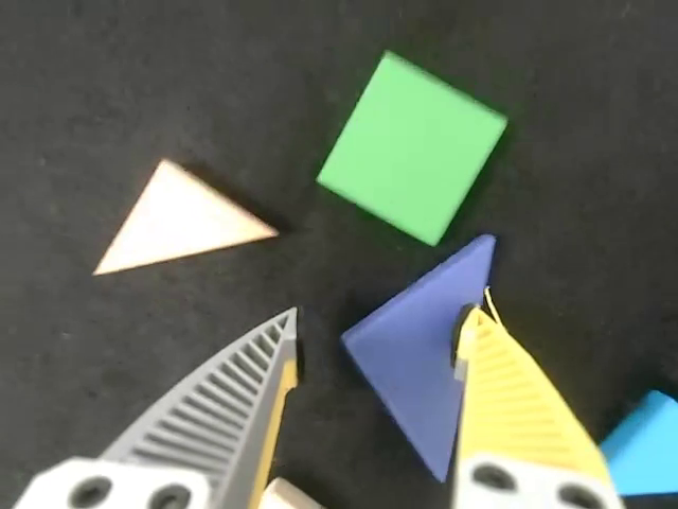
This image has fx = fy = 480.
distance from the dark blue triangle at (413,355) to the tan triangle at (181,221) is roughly 0.069 meters
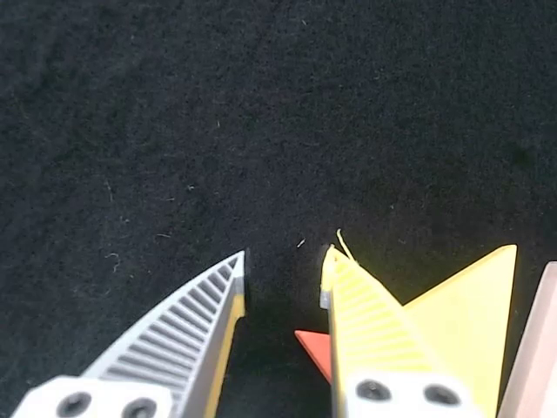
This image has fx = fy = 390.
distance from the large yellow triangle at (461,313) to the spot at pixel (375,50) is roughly 0.110 meters
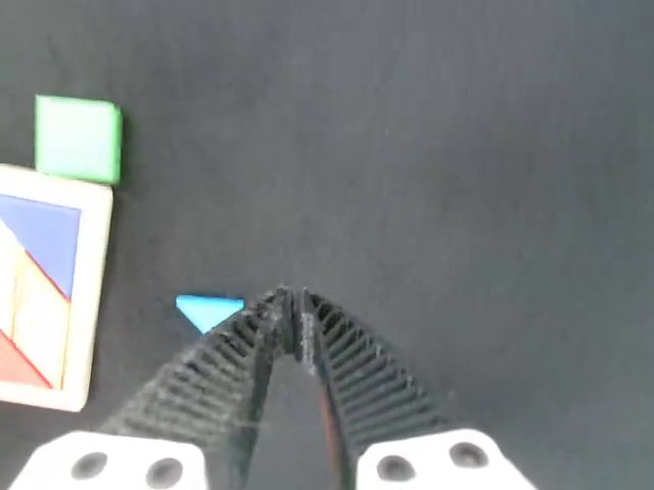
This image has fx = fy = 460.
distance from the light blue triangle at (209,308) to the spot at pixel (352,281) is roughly 0.077 meters
